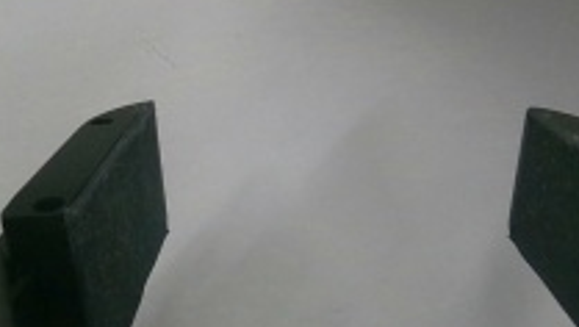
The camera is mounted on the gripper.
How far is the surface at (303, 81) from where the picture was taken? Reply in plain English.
The range from the camera to the surface at (303, 81) is 155mm.

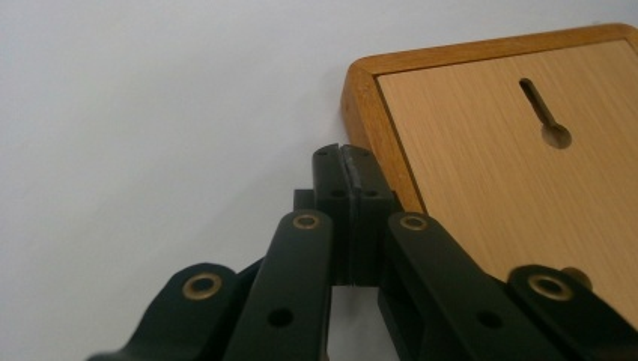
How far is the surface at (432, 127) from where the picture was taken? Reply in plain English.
The range from the camera to the surface at (432, 127) is 105mm.

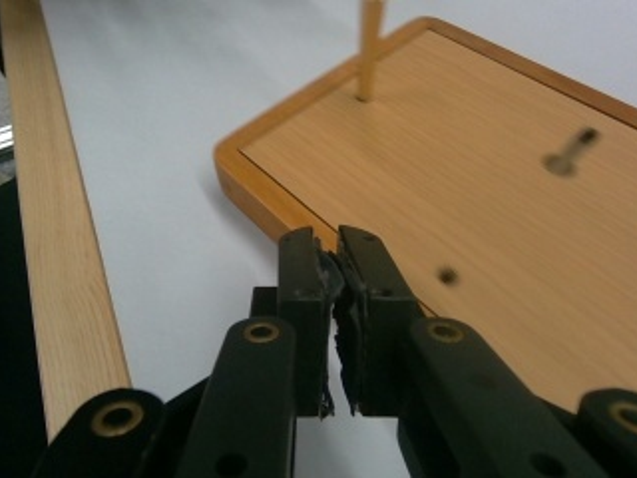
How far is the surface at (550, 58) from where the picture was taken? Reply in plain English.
The range from the camera to the surface at (550, 58) is 211mm.

